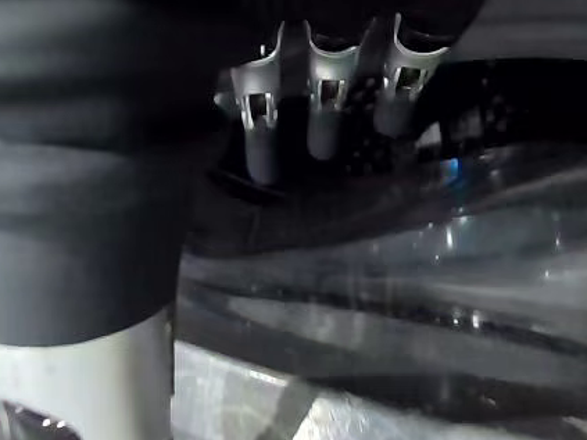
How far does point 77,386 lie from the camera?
6.0 centimetres

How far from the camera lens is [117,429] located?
0.065 meters

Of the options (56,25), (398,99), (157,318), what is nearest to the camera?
(56,25)

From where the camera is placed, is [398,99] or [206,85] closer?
[206,85]

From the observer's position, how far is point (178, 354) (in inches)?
6.27

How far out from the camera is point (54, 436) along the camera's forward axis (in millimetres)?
61

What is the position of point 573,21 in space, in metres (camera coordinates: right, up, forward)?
(0.086, 0.061, 0.130)

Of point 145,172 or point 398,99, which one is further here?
point 398,99

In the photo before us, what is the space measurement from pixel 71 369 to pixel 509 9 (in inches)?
5.87

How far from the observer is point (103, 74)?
45 millimetres

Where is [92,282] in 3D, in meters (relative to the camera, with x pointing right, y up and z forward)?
(-0.028, -0.009, 0.057)

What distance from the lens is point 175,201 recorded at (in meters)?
0.061

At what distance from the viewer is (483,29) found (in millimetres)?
137

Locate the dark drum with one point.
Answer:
[534, 100]

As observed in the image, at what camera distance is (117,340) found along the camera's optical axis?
6.1 centimetres

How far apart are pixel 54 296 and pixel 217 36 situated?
0.041m
